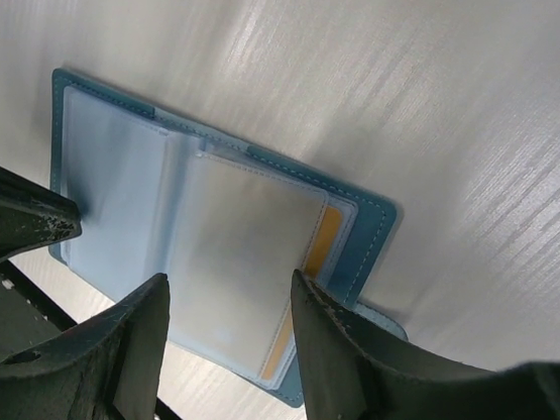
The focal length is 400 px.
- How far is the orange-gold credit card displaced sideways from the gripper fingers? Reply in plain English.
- From here, 0.037 m right.
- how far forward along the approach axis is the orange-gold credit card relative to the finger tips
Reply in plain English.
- I'd say 0.012 m.
